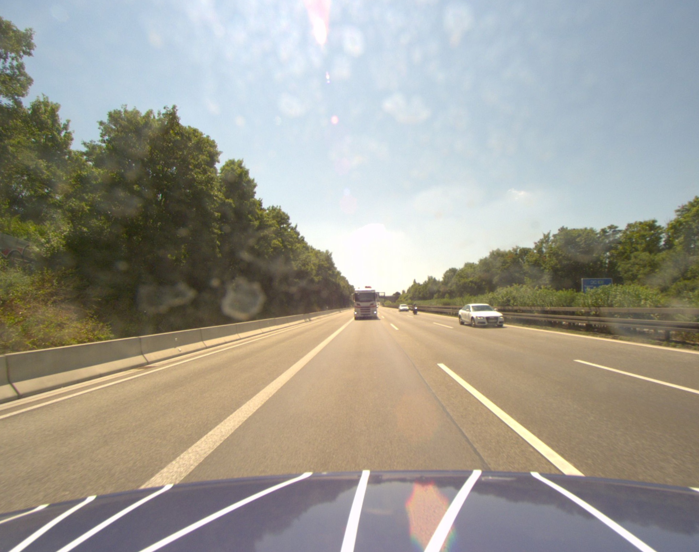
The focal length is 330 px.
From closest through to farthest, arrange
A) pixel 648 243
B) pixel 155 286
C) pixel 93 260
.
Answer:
pixel 93 260, pixel 155 286, pixel 648 243

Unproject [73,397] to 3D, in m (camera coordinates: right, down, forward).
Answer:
(-5.60, 2.49, 6.78)

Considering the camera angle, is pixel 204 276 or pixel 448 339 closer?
pixel 448 339

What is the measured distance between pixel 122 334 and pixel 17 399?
7.78 metres

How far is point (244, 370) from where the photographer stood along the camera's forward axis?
8917mm

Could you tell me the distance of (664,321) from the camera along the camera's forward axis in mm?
12218

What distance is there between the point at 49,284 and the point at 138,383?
8.98 m

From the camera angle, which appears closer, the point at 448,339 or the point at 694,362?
the point at 694,362

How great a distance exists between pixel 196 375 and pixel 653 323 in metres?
16.0

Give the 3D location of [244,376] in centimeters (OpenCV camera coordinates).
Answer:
(-262, 252, 815)

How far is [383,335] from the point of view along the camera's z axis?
1742 cm

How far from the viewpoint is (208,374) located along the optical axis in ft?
28.3

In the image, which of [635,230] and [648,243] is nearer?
[648,243]

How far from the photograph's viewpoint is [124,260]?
16915 mm

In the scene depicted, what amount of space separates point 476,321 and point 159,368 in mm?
18793

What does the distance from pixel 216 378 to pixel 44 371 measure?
3.25 m

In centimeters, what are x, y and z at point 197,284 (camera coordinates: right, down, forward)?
(-1103, 74, 2460)

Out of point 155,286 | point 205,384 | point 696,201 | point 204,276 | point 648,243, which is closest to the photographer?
point 205,384

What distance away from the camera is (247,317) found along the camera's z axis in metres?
27.4

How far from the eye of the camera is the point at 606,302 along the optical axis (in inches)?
513

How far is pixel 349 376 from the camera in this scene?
7628 millimetres

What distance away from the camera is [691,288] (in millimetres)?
32941

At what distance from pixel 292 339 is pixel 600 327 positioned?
13.9m
